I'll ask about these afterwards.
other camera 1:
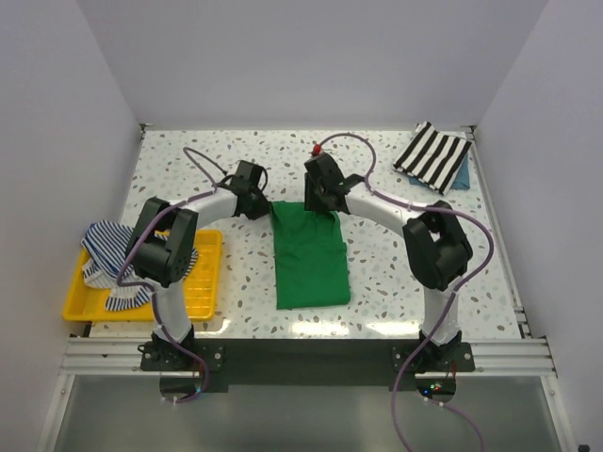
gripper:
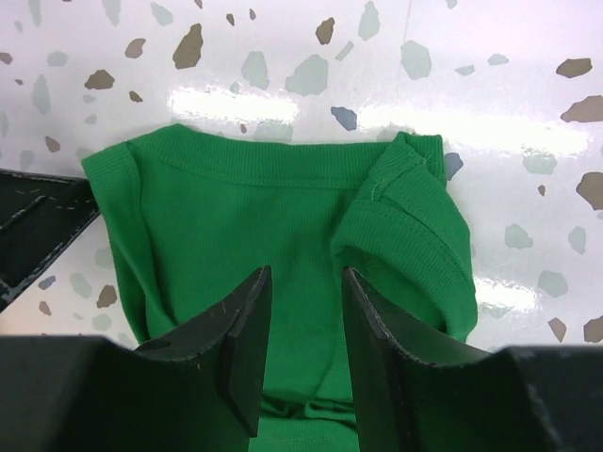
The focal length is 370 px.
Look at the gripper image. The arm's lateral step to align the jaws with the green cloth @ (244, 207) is 3 cm to the left.
